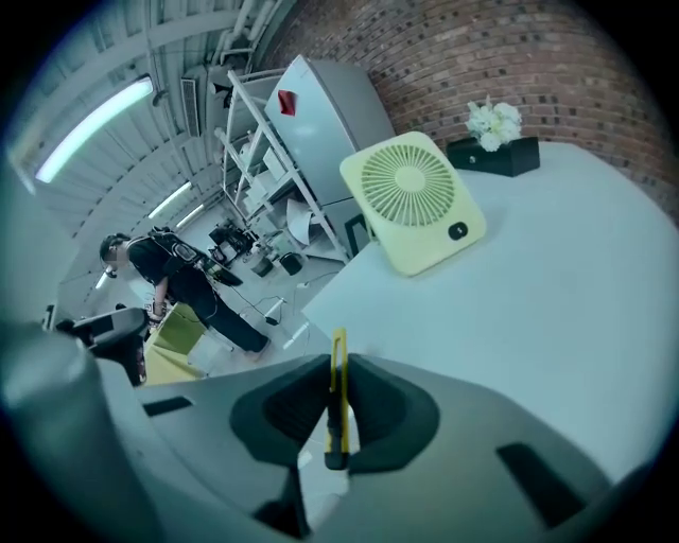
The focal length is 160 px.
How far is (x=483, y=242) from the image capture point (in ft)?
0.52

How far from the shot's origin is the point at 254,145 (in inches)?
42.22

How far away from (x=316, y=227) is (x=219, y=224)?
412.7cm

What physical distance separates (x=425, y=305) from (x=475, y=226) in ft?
0.38

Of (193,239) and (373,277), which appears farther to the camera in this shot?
(193,239)

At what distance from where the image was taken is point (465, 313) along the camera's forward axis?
0.12 metres

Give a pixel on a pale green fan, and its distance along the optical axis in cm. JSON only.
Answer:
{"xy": [413, 202], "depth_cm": 16.6}

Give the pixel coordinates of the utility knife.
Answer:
(337, 399)

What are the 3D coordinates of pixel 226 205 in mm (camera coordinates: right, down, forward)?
(-3615, -2154, 4227)

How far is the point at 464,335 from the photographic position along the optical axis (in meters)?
0.11

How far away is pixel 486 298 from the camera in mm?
116

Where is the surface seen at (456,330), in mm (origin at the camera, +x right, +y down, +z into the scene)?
(97, 48, 114)

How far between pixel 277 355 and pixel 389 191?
1458 millimetres

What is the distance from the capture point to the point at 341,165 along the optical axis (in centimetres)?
17.7

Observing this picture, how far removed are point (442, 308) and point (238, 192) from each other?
3.07 meters

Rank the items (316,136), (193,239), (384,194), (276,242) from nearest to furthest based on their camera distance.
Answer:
(384,194) < (316,136) < (276,242) < (193,239)

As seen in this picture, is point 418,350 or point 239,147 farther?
point 239,147

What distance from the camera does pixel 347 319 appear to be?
184 mm

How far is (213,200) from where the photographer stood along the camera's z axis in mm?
4005
